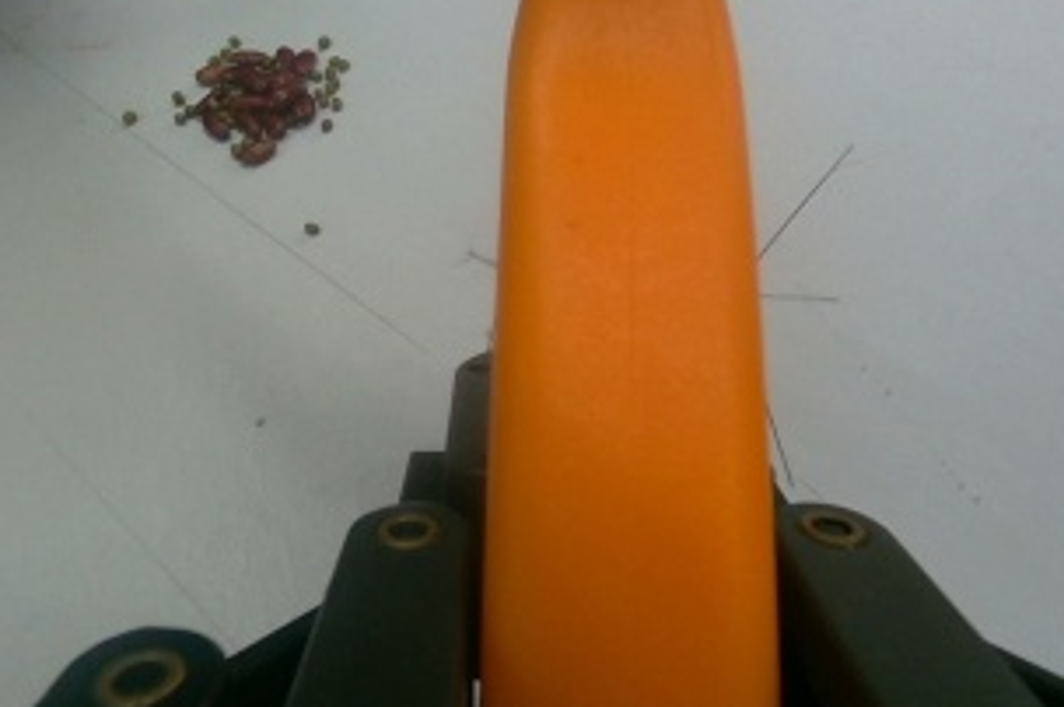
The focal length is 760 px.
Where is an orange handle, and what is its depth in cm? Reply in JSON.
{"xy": [628, 603], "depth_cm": 6.5}
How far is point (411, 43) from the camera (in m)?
0.298
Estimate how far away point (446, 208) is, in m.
0.255
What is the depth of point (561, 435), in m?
0.070
